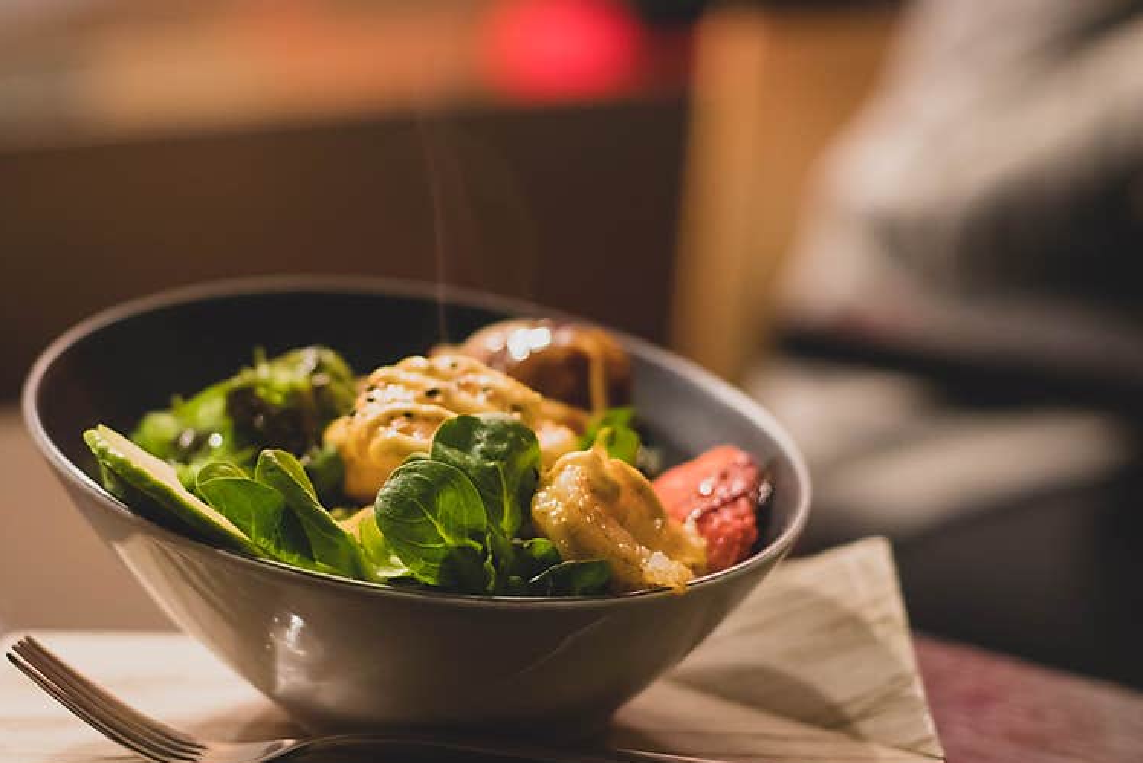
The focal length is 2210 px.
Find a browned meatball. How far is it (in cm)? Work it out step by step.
Position in the image: (555, 360)
Opposite edges: (436, 346), (628, 378)
Apparent span = sqrt((628 - 436)^2 + (378 - 346)^2) = 195 px
True span ≈ 4.8 cm
Depth = focal length * true span / apparent span = 2210 * 4.8 / 195 = 54.4 cm
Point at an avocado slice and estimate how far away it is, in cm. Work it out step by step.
Position in the image: (161, 488)
Opposite edges: (84, 433), (260, 555)
Apparent span = sqrt((260 - 84)^2 + (555 - 433)^2) = 214 px
True span ≈ 4.3 cm
Depth = focal length * true span / apparent span = 2210 * 4.3 / 214 = 44.4 cm
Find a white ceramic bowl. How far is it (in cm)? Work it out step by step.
Position in the image: (372, 621)
Opposite edges: (23, 401), (714, 627)
Apparent span = sqrt((714 - 23)^2 + (627 - 401)^2) = 727 px
True span ≈ 15.3 cm
Depth = focal length * true span / apparent span = 2210 * 15.3 / 727 = 46.5 cm
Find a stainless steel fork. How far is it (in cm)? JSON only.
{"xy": [275, 751], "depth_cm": 46.7}
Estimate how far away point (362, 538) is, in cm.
46.5
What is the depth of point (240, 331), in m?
0.569
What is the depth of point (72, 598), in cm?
62.9
